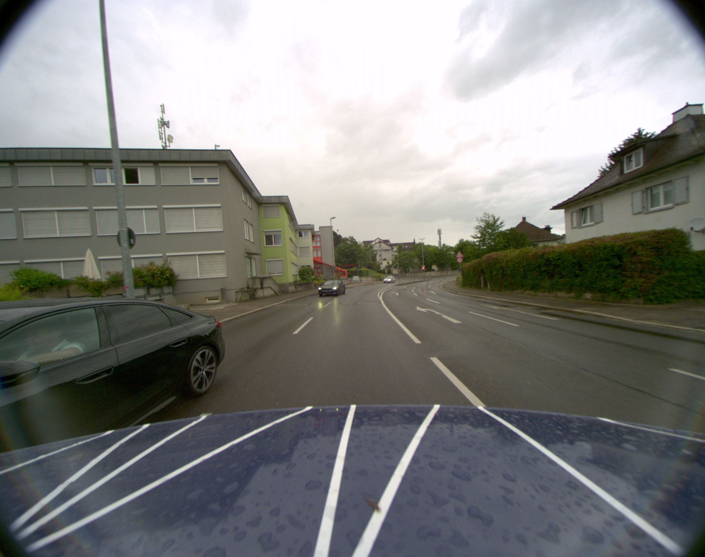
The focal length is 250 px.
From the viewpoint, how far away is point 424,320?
9.38 meters

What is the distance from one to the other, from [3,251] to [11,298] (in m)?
15.8

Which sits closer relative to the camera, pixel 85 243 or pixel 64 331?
pixel 64 331

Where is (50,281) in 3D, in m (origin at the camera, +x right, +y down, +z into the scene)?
(-14.73, 0.00, 12.00)

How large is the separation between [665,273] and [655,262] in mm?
567

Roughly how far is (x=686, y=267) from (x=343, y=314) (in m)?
12.2

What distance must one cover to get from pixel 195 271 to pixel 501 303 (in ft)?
63.8

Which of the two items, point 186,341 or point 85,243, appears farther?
point 85,243

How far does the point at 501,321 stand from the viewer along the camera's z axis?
8.72 meters

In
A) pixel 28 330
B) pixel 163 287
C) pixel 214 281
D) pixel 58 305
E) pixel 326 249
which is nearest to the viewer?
pixel 28 330

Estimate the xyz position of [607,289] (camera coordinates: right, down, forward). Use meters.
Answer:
(9.92, 0.32, 9.70)

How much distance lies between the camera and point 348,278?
160 ft

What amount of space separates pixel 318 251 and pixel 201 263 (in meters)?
33.7

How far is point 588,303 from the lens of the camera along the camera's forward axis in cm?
1071

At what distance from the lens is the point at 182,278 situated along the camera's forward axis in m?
16.9

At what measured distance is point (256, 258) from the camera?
24.4 metres

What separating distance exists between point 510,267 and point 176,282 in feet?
71.7

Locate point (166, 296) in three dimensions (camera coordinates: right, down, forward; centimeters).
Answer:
(-1209, 100, 1597)

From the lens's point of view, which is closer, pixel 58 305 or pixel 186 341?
pixel 186 341

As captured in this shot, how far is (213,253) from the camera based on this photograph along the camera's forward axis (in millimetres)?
17859

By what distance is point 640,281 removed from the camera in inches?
342

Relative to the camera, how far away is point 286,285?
2704 centimetres

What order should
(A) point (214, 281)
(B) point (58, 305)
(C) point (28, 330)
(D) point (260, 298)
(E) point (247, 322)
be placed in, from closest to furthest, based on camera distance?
(C) point (28, 330)
(E) point (247, 322)
(B) point (58, 305)
(A) point (214, 281)
(D) point (260, 298)
